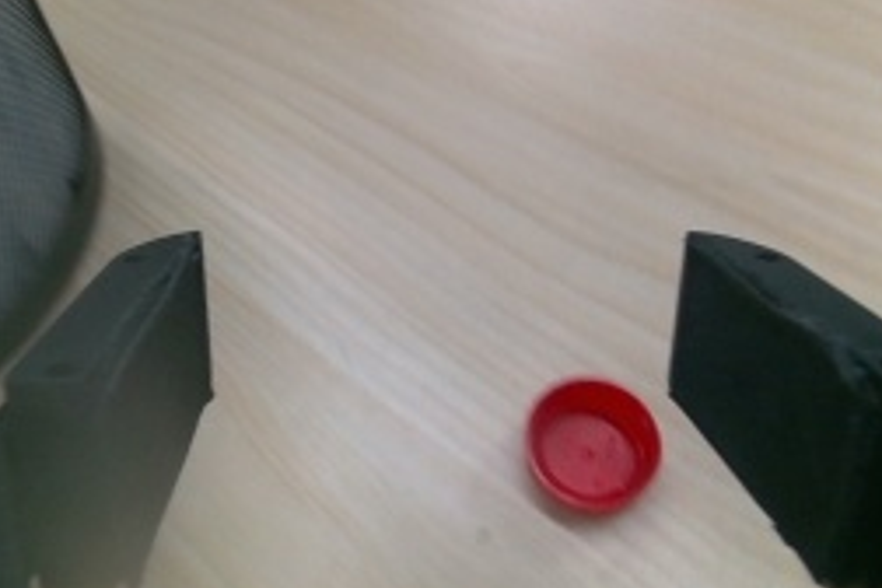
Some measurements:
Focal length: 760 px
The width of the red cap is 3 cm.
